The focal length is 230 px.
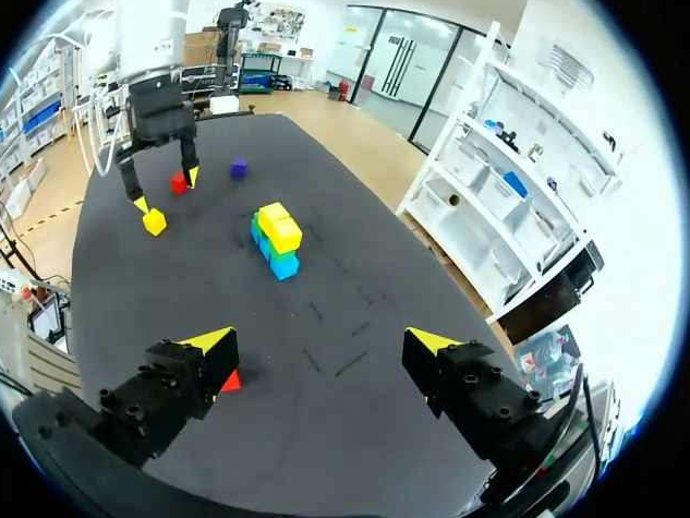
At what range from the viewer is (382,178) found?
2155 millimetres

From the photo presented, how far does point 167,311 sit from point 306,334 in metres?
0.198

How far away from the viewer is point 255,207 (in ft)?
1.314

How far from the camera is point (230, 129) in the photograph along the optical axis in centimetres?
55.5

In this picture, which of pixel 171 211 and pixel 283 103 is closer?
pixel 171 211

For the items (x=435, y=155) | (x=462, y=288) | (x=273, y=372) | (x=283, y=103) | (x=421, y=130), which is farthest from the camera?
(x=421, y=130)

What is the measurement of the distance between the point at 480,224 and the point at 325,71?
4184 millimetres

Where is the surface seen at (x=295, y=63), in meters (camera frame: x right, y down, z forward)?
(-0.873, -3.805, 3.210)

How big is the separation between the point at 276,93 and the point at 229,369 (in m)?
4.318

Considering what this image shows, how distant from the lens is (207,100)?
6.232ft

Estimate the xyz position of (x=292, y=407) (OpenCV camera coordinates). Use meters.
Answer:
(-0.059, 0.180, 0.231)

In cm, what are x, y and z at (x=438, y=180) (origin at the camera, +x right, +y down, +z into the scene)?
(74.1, -60.3, 162.2)

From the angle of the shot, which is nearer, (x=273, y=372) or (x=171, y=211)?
(x=273, y=372)

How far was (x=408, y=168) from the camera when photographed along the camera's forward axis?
2528mm

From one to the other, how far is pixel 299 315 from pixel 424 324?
21.3 centimetres

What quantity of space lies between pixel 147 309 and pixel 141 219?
186mm

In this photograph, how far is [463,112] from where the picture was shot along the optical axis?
3.731 feet

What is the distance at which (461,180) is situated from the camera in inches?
52.23

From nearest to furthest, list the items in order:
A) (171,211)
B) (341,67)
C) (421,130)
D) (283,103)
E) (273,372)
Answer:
(273,372)
(171,211)
(283,103)
(421,130)
(341,67)

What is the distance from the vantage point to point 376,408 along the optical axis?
0.858ft

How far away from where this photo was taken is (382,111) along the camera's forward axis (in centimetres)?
334.7

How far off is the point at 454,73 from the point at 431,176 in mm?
2188

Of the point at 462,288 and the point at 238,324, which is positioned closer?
the point at 238,324
